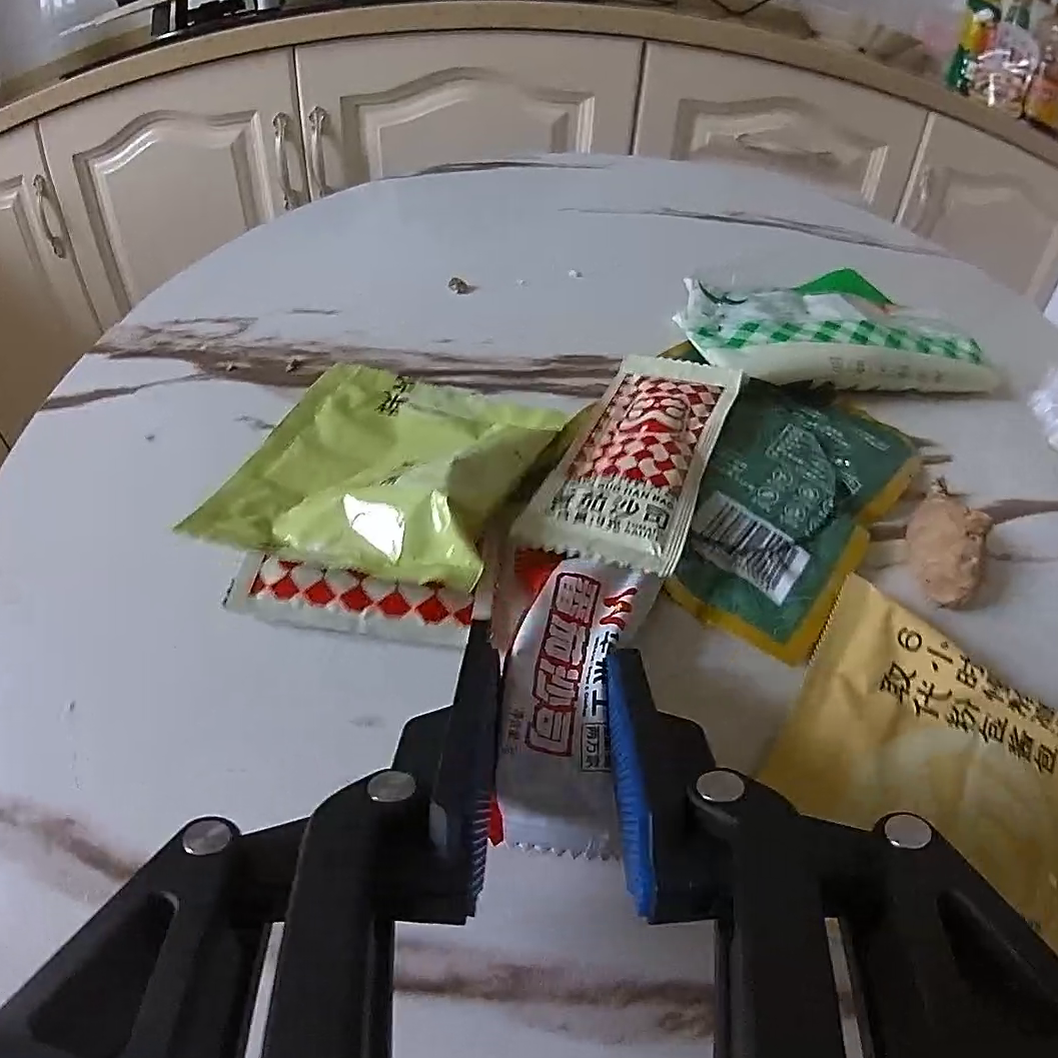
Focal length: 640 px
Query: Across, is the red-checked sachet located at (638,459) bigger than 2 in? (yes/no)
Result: No.
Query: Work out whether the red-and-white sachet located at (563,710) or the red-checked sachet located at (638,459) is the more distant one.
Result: It would be the red-checked sachet.
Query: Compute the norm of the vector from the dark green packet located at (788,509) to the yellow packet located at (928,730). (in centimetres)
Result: Best guess: 6.8 cm.
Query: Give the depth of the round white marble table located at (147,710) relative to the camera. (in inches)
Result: Depth: 4.6 in.
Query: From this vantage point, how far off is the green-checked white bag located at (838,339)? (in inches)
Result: It's roughly 8.0 in from the lens.
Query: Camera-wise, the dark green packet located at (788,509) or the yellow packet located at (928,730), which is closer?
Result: The yellow packet.
